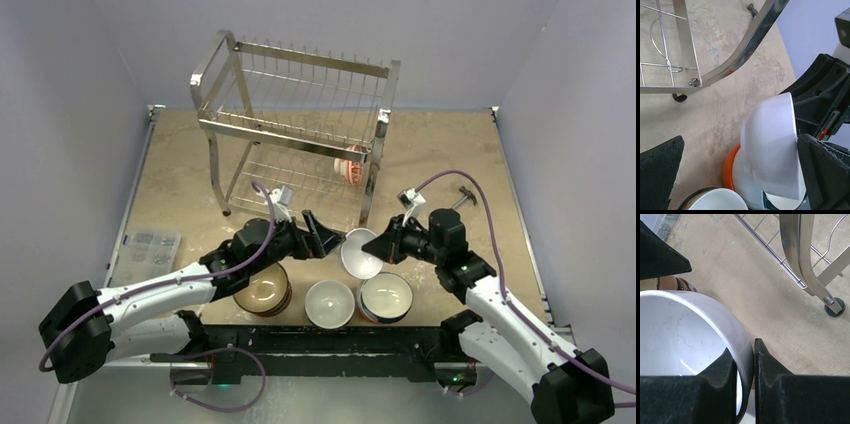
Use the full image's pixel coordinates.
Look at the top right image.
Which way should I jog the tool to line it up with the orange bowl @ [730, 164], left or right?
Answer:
Confirmed: left.
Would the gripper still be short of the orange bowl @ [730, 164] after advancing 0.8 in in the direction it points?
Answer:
yes
